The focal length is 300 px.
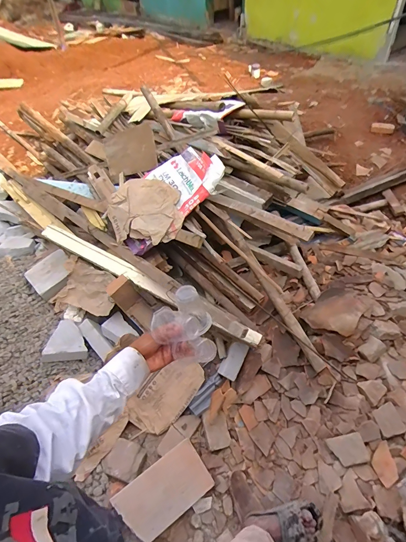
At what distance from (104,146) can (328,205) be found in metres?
1.56

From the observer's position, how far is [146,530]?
3.731 feet

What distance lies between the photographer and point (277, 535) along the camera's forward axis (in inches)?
41.43

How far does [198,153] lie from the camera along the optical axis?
167.0 centimetres

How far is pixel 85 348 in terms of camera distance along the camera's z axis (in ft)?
5.16

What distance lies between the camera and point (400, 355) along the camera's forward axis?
4.849 ft

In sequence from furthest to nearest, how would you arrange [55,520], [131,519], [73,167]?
1. [73,167]
2. [131,519]
3. [55,520]

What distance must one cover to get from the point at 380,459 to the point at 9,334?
5.886 ft

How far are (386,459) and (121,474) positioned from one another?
3.565ft

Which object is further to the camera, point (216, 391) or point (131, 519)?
point (216, 391)

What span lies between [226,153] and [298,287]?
0.88m

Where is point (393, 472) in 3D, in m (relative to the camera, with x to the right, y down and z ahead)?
(0.758, 0.802, 1.218)

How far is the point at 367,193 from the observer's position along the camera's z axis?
6.864ft

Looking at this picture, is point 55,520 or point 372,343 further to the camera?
point 372,343

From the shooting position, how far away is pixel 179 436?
1396mm

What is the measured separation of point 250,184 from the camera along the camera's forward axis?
69.68 inches

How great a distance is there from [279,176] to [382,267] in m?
0.80

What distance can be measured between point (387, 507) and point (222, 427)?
2.229 feet

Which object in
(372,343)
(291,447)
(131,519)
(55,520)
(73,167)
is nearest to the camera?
(55,520)

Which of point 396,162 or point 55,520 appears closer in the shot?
point 55,520

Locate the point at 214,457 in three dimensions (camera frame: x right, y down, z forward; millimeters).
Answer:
(51, 829, 1363)

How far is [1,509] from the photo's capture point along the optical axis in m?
0.25

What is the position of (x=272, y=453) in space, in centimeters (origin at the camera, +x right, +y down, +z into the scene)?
(30.0, 78.9, 132.1)
